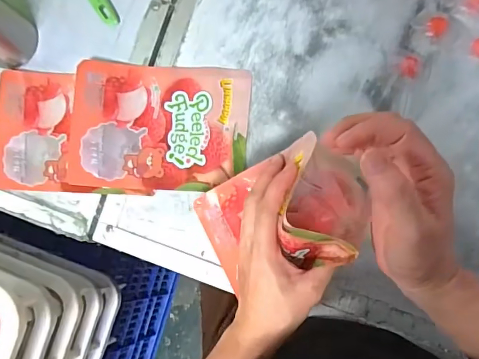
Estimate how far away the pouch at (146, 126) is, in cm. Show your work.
Edge pixels: (69, 126), (247, 126)
Real span ≈ 22.2 cm
Span in the image = 247 − 69 = 178 px
Focal length ≈ 430 px
Distance = focal length × real span / span in the image = 430 × 22.2 / 178 = 53.6 cm
